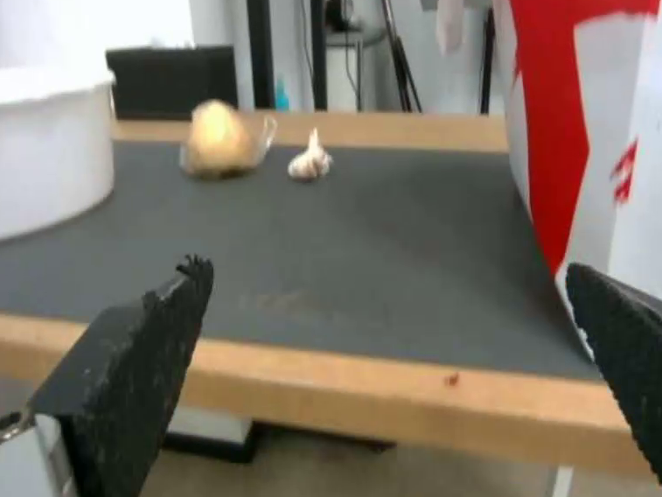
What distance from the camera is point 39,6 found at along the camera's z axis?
97.8 cm

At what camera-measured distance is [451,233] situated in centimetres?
37.0

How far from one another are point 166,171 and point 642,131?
506mm

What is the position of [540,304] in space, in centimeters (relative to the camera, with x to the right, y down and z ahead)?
(14.2, 2.8, 27.9)

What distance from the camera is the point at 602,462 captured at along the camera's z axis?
7.93 inches

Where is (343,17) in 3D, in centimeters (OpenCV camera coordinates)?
(6.2, -81.5, 206.2)

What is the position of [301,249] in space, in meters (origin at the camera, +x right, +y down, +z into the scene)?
(-0.024, 0.001, 0.358)

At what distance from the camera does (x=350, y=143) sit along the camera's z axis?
2.140ft

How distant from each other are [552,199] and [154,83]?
757 millimetres

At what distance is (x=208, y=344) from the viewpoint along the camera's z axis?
26.6cm

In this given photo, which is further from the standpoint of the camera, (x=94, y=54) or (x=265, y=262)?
(x=94, y=54)

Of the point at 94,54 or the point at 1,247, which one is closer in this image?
the point at 1,247

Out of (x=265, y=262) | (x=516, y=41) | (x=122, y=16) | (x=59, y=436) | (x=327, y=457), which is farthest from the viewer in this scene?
(x=327, y=457)

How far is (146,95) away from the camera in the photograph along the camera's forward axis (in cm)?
82.8

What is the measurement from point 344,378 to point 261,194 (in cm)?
26.5

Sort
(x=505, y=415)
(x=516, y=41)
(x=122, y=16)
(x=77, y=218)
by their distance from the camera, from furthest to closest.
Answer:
(x=122, y=16), (x=77, y=218), (x=516, y=41), (x=505, y=415)

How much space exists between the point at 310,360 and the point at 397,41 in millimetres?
2680

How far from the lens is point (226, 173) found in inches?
20.79

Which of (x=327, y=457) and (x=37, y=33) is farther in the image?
(x=327, y=457)

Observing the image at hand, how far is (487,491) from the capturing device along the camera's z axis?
1111 mm

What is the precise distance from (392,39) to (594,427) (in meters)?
2.669

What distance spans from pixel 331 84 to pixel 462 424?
1806 millimetres

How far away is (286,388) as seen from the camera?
0.237m
